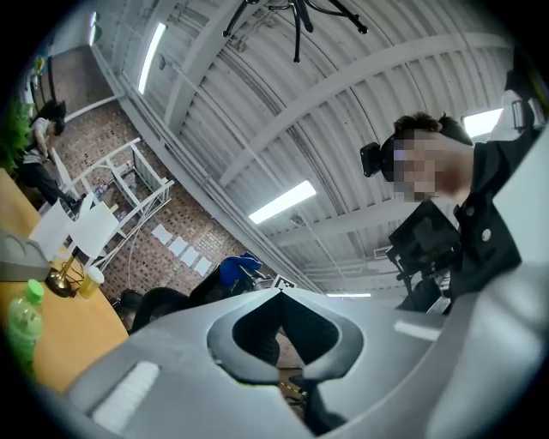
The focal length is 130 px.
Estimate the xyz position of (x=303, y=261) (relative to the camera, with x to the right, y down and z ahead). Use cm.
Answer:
(66.4, 102.8, 333.0)

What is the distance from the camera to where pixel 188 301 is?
0.262 metres

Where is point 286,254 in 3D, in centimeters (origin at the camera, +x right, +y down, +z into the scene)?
(23.1, 84.0, 335.6)

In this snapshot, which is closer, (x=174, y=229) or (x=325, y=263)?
(x=174, y=229)

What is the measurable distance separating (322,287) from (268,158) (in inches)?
154.94

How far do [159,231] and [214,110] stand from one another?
208.4 cm

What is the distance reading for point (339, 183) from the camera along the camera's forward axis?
5.660ft

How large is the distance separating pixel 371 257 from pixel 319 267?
1.214 meters

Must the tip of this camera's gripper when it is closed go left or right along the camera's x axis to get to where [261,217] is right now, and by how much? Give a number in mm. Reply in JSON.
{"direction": "left", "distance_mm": 262}

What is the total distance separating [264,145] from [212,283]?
1667 mm

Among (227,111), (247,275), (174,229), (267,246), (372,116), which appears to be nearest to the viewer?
(247,275)

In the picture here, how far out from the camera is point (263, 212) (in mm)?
1842

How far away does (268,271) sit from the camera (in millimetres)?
3004

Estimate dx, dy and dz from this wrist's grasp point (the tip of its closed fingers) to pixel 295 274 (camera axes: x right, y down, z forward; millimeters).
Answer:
(439, 1300, 3087)

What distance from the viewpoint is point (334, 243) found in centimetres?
253.4

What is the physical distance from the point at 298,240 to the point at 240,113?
7.682 ft

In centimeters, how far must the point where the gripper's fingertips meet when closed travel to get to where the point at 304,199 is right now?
140.8

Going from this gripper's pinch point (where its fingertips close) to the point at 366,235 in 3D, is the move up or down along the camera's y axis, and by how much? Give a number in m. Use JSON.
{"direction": "down", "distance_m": 0.183}

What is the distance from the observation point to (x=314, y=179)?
1813mm

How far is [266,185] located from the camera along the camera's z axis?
2193 mm

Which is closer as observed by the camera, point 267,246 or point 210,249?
point 210,249

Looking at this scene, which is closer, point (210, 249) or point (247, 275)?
point (247, 275)

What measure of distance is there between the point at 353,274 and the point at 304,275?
1199 millimetres

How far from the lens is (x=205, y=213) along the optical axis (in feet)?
7.658

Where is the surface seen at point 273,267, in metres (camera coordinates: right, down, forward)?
(-0.121, 1.095, 3.075)

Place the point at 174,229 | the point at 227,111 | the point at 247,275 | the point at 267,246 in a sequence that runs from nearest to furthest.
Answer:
1. the point at 247,275
2. the point at 227,111
3. the point at 174,229
4. the point at 267,246

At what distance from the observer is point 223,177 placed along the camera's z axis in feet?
6.812
